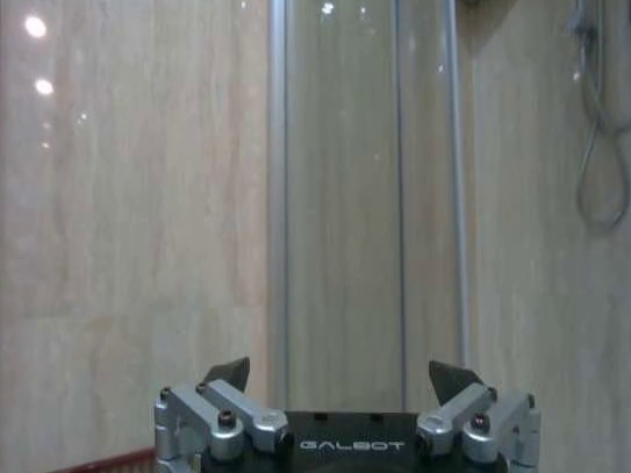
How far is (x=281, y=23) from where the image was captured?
909 millimetres

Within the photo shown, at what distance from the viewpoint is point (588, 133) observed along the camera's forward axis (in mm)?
1088

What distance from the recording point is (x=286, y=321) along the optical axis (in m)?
0.84

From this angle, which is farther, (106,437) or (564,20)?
(564,20)

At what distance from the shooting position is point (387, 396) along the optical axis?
23.50 inches

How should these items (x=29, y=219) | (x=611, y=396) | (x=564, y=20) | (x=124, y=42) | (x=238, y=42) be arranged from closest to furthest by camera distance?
(x=29, y=219) < (x=124, y=42) < (x=238, y=42) < (x=611, y=396) < (x=564, y=20)

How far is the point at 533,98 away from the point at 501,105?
10.7 centimetres

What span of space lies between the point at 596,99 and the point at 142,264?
1.23 m

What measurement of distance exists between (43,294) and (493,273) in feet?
4.10

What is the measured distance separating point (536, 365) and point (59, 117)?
1316 millimetres

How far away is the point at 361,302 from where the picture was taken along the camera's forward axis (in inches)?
25.84

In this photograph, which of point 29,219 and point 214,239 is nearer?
point 29,219

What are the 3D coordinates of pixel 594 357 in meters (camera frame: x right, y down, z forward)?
(0.782, 0.254, 1.043)

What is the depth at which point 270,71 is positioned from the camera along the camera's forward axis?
0.90m

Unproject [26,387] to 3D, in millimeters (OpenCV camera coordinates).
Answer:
(-478, 187, 630)

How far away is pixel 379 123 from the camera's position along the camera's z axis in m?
0.64

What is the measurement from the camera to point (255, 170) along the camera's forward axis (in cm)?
87.6

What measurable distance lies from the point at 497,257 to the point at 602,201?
12.66 inches

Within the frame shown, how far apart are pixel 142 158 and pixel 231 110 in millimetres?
208

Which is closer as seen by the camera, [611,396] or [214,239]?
[214,239]

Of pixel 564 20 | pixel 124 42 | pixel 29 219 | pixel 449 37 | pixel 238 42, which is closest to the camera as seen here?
pixel 449 37

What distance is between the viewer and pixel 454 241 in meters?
0.55

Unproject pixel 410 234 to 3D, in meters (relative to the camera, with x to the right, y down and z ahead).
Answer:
(0.146, -0.003, 0.579)
